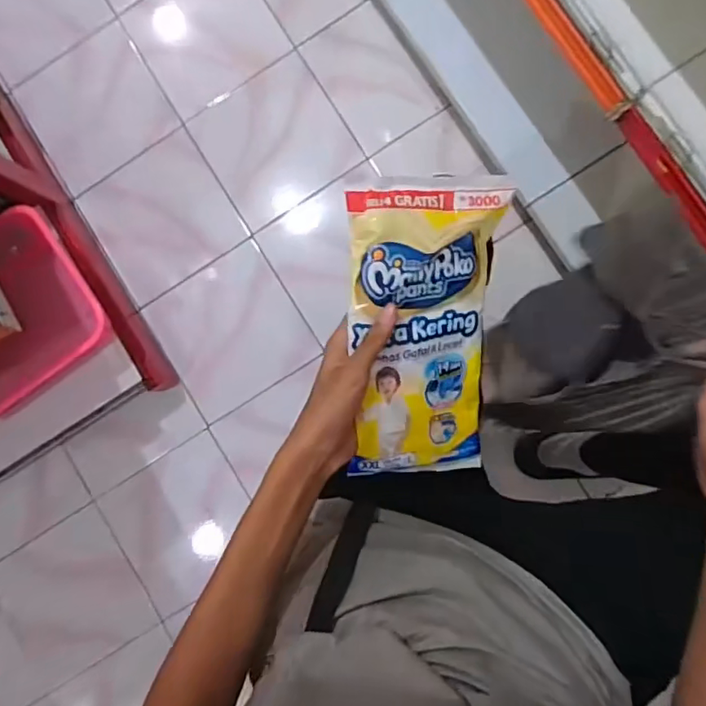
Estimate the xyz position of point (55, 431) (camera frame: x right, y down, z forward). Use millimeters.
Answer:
(-575, 152, 1059)

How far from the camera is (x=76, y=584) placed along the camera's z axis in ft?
3.85

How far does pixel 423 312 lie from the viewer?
0.48 m

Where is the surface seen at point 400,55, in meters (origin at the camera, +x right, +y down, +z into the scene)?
(0.099, -0.618, 1.138)

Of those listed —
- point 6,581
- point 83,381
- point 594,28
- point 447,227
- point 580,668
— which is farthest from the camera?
point 6,581

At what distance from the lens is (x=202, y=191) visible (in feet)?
4.00

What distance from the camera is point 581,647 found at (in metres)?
0.52

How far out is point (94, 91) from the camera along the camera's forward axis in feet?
3.90

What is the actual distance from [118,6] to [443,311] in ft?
3.78

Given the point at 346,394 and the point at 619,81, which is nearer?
the point at 346,394

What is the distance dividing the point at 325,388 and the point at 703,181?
552 millimetres

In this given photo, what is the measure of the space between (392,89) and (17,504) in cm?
120.7

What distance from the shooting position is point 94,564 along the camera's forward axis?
3.859 feet

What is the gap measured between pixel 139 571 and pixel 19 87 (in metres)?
1.09

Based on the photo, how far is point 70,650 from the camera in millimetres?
1187

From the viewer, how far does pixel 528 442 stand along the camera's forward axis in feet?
3.30

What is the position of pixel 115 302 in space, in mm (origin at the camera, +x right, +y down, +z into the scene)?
(-473, -100, 1089)

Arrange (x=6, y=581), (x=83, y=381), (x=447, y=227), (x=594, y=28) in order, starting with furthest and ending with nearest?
1. (x=6, y=581)
2. (x=83, y=381)
3. (x=594, y=28)
4. (x=447, y=227)

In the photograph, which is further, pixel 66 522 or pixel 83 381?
pixel 66 522

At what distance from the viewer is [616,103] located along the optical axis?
2.363 ft

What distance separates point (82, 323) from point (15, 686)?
791mm

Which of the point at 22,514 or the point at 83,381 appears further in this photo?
the point at 22,514

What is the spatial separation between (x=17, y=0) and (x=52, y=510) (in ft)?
3.67
